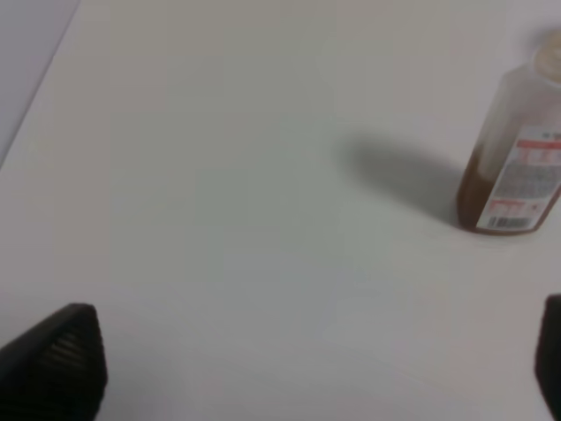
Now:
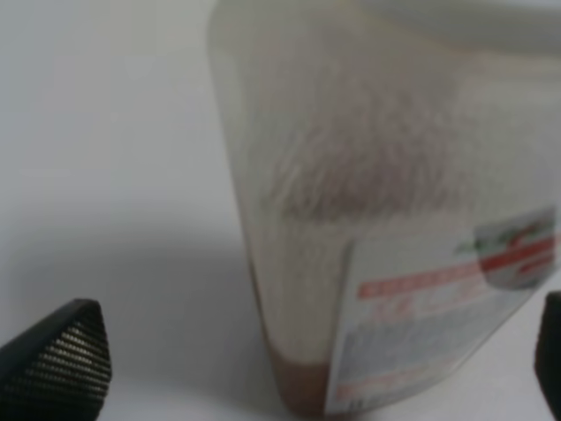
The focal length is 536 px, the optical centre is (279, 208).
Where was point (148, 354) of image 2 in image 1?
[408, 203]
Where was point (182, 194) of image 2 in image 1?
[428, 156]
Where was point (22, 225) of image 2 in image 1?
[365, 152]
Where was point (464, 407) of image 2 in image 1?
[521, 249]
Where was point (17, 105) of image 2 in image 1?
[364, 106]
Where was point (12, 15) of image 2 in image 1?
[363, 66]
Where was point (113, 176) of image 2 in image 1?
[401, 143]
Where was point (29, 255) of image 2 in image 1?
[367, 162]
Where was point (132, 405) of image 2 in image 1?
[400, 216]
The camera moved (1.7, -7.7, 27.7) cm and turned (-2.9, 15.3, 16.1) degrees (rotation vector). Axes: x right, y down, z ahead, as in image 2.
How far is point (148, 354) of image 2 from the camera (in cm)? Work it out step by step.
Same point in image 1: (408, 203)
Lens distortion: small
Corrected for the turn = (408, 203) rotated by (2.9, -15.3, -16.1) degrees = (254, 162)
Disparity in y = 162 - 354 = -192 px
Pixels from centre = 162 - 208 = -46 px
Depth = (focal length * move down - pixels from centre * move ahead) / disparity = (536 * (-7.7) - (-46) * 27.7) / (-192) = (-4127.2 - (-1274.2)) / (-192) = -2853 / (-192) = 14.9 cm
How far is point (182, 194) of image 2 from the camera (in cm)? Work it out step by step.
Same point in image 1: (428, 156)
Lens distortion: small
Corrected for the turn = (428, 156) rotated by (2.9, -15.3, -16.1) degrees = (260, 112)
Disparity in y = 112 - 194 = -82 px
Pixels from centre = 112 - 208 = -96 px
Depth = (focal length * move down - pixels from centre * move ahead) / disparity = (536 * (-7.7) - (-96) * 27.7) / (-82) = (-4127.2 - (-2659.2)) / (-82) = -1468 / (-82) = 17.9 cm
